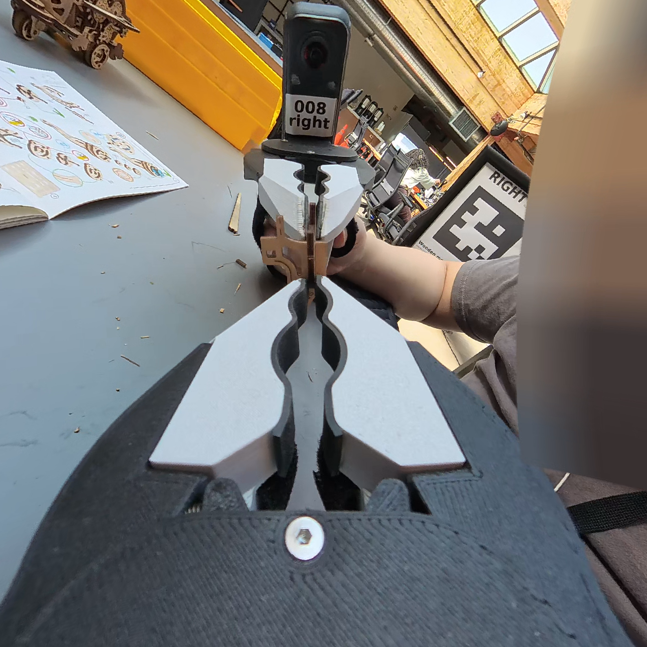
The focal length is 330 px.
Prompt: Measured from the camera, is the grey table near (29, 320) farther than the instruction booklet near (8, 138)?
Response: no

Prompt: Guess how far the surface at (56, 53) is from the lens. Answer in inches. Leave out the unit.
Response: 11.6

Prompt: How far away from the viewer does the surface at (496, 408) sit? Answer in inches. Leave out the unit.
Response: 12.5

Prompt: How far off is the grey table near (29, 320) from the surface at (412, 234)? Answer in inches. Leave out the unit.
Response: 32.1

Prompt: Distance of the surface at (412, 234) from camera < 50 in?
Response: yes

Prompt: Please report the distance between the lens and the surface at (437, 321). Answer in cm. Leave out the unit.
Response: 45.8

